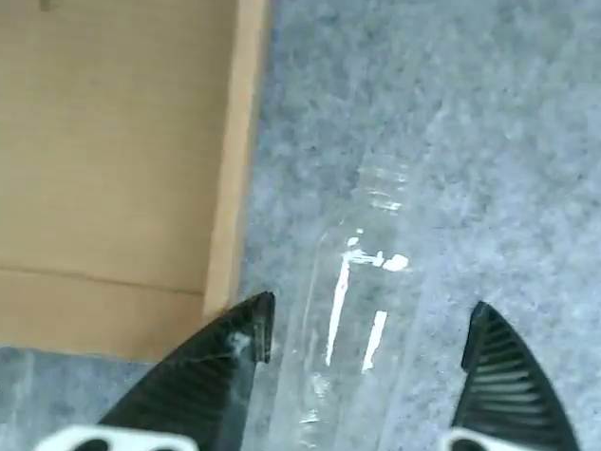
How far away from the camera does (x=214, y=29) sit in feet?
0.437

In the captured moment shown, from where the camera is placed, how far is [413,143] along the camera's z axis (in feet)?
0.463

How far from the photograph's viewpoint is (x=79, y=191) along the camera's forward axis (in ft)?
0.491

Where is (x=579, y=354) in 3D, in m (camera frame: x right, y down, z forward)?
(0.106, 0.049, 0.160)

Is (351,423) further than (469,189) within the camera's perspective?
Yes

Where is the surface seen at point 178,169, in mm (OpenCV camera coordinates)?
(-41, -19, 146)

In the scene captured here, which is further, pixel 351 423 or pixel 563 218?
pixel 351 423

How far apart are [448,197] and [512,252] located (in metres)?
0.031

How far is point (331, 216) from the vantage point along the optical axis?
14.9cm

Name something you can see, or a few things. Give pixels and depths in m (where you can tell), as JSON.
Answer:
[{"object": "clear bottle", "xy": [348, 283]}, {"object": "grey carpet", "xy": [489, 140], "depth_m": 0.140}, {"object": "cardboard box", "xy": [236, 151], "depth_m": 0.103}]

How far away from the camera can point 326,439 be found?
0.175 m

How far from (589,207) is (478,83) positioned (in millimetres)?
58

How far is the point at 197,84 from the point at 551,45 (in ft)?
0.366

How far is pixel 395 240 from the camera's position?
0.150m

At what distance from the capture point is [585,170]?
141 mm

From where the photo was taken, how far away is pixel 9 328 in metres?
0.121

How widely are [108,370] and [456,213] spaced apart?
0.144 meters
